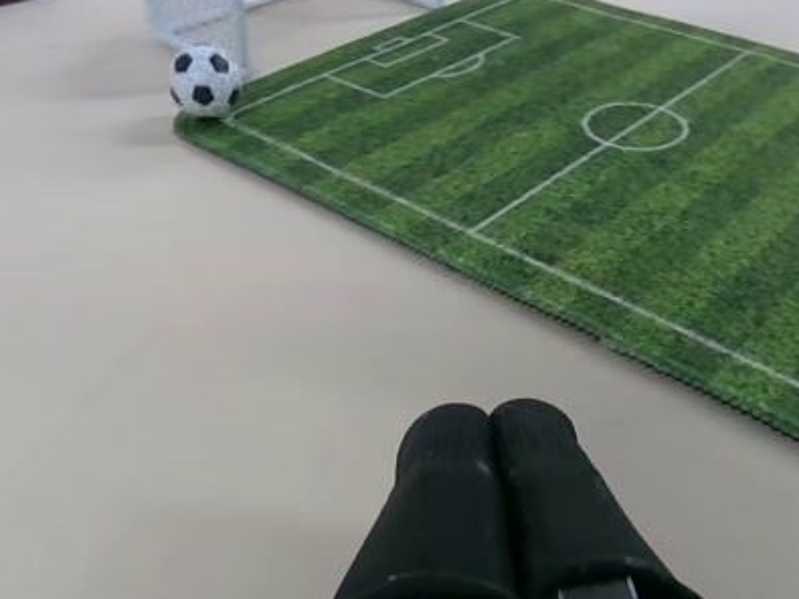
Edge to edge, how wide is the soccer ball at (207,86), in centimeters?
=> The soccer ball at (207,86) has a width of 2.1 centimeters.
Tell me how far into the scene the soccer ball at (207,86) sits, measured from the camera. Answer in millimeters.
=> The distance between the lens and the soccer ball at (207,86) is 255 millimeters.
